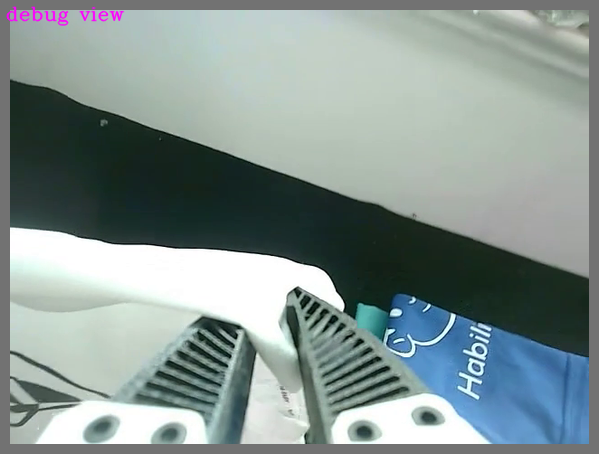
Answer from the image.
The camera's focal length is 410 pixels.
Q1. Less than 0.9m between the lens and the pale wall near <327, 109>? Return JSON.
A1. {"value": true}

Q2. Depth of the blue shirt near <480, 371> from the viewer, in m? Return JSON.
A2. {"value_m": 0.385}

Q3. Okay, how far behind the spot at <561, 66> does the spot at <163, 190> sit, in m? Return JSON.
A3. {"value_m": 0.073}

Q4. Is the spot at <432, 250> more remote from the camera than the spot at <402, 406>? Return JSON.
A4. {"value": true}

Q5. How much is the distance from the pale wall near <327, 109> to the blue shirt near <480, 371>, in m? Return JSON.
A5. {"value_m": 0.309}

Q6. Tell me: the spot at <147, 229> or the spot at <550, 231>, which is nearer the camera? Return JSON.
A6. {"value": "spot at <147, 229>"}

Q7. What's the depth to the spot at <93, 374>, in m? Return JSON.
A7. {"value_m": 0.336}

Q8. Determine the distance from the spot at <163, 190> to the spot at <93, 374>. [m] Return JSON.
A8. {"value_m": 0.205}

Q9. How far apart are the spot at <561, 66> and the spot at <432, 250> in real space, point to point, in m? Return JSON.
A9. {"value_m": 0.236}

